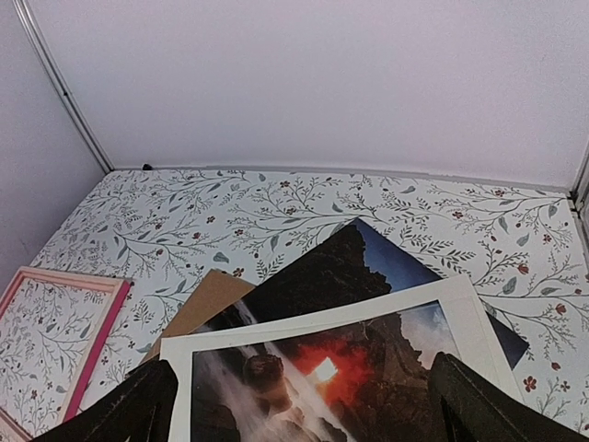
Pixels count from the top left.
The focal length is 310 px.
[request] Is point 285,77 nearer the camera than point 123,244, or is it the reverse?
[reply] point 285,77
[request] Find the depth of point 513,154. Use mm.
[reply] 415mm
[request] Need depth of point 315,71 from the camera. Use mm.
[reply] 451mm
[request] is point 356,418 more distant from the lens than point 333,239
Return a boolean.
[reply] false
